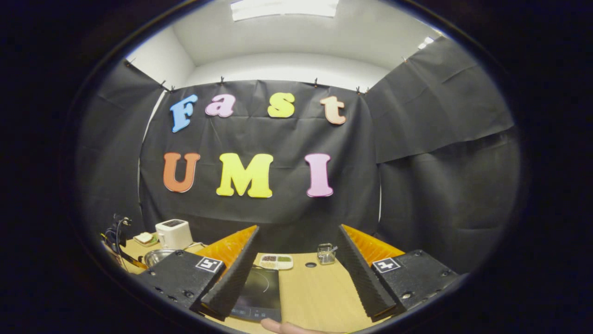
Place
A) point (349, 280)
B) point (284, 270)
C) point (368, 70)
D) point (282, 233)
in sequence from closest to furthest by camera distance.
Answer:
point (349, 280) → point (284, 270) → point (282, 233) → point (368, 70)

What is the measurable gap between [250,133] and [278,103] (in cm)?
34.2

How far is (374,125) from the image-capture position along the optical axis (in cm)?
103.8

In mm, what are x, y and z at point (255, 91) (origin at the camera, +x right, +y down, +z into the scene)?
(-331, -725, 1006)

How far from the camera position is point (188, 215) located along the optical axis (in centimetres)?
77.2

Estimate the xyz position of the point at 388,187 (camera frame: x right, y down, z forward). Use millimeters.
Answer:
(624, 124, 886)

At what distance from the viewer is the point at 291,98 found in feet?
3.423

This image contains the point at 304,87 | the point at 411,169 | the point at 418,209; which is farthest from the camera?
the point at 304,87

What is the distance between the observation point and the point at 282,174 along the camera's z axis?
3.115ft

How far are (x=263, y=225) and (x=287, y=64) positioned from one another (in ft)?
5.505

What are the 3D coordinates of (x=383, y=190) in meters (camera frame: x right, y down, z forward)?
(0.614, 0.155, 0.937)

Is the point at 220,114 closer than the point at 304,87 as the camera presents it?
Yes

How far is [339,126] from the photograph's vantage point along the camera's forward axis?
1059mm

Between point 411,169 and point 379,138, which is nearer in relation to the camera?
point 411,169

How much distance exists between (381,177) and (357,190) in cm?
21.9

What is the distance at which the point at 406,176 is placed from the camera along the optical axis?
0.731m

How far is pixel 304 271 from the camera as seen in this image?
0.524 meters

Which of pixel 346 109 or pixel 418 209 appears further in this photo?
pixel 346 109

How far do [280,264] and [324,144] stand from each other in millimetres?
872

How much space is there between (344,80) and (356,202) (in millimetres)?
1311

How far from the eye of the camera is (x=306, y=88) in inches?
42.97

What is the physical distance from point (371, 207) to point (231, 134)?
1.137 m

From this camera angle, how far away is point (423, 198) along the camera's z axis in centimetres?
58.3
